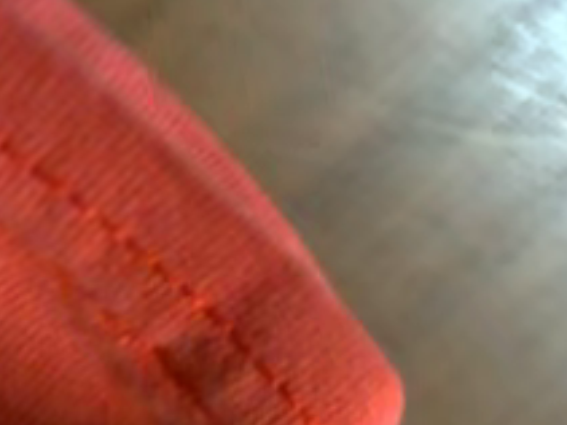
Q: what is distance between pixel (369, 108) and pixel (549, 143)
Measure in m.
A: 0.02 m
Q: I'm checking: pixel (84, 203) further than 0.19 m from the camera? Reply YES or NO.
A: NO
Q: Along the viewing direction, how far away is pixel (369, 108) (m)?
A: 0.09 m
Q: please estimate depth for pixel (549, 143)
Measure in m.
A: 0.09 m
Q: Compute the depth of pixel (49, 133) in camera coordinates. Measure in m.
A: 0.08 m
